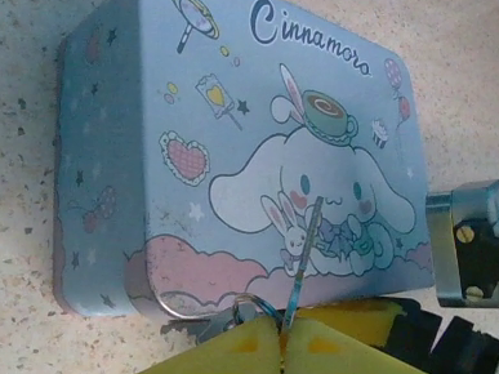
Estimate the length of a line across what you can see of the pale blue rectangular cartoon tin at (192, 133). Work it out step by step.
Actual size ≈ 18.3 cm
Opposite edges: (58, 133), (419, 133)
Size in the image = 419 − 58 = 361 px
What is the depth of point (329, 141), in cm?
21.9
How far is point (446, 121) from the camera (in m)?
0.486
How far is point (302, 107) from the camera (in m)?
0.211
